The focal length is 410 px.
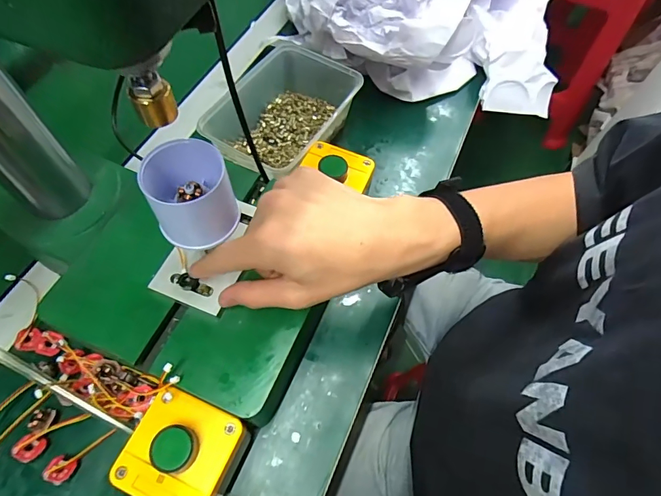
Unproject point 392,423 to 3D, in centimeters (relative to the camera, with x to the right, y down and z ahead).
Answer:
(8.1, 23.0, 53.7)

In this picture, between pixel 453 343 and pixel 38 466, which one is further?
pixel 453 343

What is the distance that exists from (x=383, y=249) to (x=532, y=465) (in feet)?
0.505

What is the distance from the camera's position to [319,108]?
497 mm

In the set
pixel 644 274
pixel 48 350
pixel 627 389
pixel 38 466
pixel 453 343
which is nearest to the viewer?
pixel 627 389

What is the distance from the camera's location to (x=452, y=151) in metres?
0.505

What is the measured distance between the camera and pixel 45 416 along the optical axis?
1.071 feet

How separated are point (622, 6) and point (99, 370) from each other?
5.045 feet

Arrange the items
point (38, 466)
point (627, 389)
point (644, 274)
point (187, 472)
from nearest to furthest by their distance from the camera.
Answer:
point (627, 389) < point (644, 274) < point (187, 472) < point (38, 466)

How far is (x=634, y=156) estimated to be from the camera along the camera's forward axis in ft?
0.960

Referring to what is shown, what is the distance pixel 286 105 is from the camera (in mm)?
502

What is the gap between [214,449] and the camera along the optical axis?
0.907 ft

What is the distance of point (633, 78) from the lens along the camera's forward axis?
1.295 metres

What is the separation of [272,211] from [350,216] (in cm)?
5.0

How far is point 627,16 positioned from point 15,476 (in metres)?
1.654

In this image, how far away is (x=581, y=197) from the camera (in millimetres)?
333

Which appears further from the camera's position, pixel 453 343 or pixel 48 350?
pixel 453 343

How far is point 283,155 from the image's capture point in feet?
1.520

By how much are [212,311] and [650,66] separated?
5.236 ft

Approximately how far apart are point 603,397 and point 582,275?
10.1 centimetres

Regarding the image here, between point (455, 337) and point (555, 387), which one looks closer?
point (555, 387)

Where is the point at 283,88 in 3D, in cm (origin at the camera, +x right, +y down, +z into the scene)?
(-5.9, -20.0, 51.2)

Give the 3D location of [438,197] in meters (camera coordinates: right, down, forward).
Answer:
(0.080, -0.037, 0.302)
